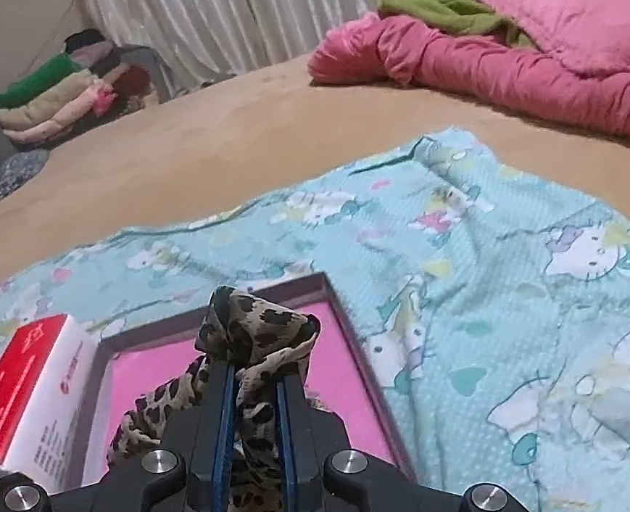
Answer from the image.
Pixel (452, 181) has a depth from the camera of 0.53 m.
The distance from the camera to pixel (84, 228) comes out to 0.74 m.
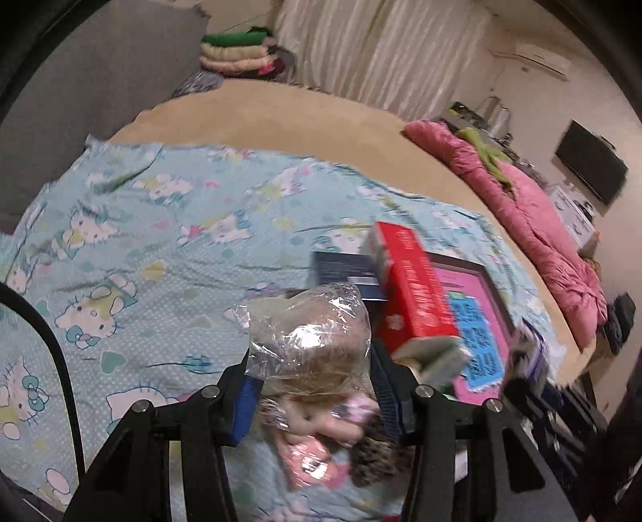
Pixel (241, 151) has a depth from the camera of 0.49 m.
The distance from the camera to pixel (292, 415) comes out to 0.18 m.
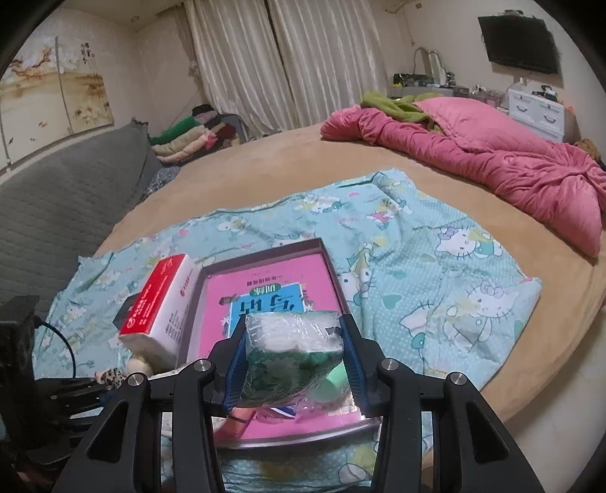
Pixel (403, 162) has a depth from the camera of 0.67 m.
The distance from the camera to pixel (218, 175) comes out to 1.02 m.
